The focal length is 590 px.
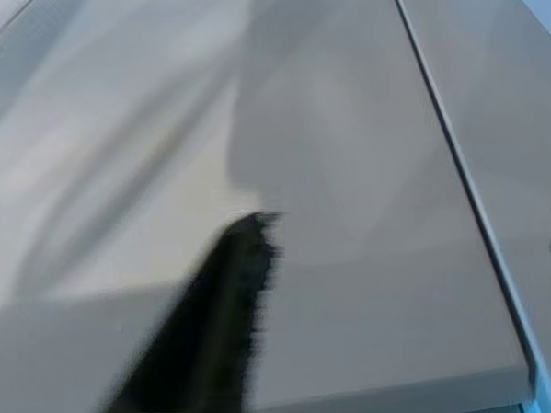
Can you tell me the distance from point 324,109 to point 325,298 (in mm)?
162

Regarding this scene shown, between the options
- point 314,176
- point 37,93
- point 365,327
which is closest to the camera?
point 365,327

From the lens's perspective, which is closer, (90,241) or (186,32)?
(90,241)

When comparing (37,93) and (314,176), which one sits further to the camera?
(37,93)

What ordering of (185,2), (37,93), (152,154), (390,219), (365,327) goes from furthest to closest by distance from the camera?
(185,2), (37,93), (152,154), (390,219), (365,327)

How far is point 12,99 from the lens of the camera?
485 mm

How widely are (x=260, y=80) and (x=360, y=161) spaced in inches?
5.07

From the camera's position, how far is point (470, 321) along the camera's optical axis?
240 millimetres

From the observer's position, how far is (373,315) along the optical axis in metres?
0.254

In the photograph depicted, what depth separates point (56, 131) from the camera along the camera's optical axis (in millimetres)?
436

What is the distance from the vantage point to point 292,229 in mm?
311

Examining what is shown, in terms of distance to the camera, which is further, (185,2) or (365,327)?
(185,2)

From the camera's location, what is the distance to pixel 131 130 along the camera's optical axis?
1.374 feet

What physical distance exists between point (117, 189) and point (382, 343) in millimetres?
200

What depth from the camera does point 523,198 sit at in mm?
289

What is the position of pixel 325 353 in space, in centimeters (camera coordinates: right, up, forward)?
(2.1, -6.1, 24.2)

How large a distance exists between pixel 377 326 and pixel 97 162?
0.228 metres

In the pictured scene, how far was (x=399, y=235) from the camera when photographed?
0.293m

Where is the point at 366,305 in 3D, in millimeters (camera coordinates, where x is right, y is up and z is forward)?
(41, -45, 260)

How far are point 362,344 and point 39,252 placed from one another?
0.193 m

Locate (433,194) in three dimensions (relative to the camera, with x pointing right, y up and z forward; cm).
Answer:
(8.5, 0.7, 31.1)

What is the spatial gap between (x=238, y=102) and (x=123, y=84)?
10.5 centimetres

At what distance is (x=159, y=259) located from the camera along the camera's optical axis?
31.4 centimetres
